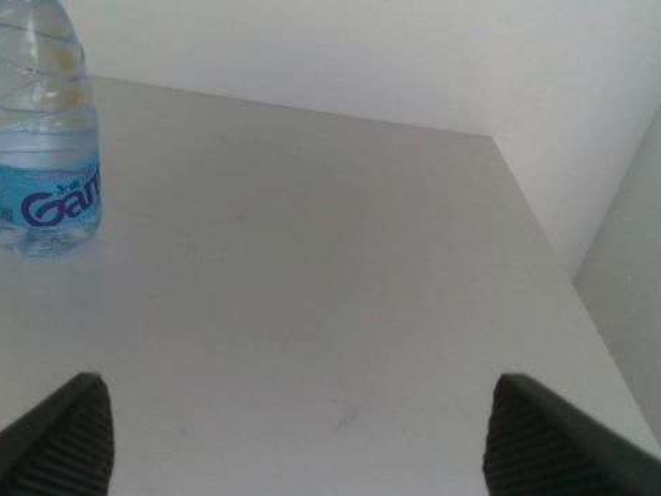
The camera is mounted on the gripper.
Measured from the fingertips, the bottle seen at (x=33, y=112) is 25.5 cm away.
